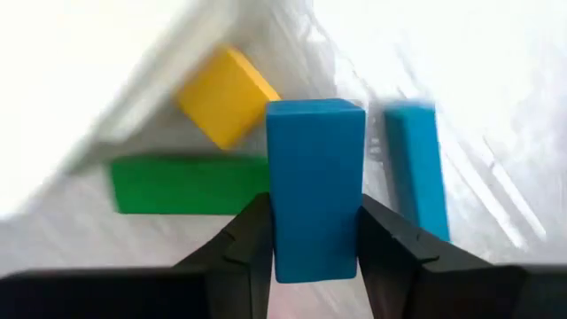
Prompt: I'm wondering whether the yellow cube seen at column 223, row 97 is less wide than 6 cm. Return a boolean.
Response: true

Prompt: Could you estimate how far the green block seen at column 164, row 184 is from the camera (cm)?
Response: 14.2 cm

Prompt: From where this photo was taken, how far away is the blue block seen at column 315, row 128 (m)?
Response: 0.085 m

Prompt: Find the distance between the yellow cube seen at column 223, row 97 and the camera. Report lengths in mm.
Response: 110 mm

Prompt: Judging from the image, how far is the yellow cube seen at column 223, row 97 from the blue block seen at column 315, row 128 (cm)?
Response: 4.4 cm

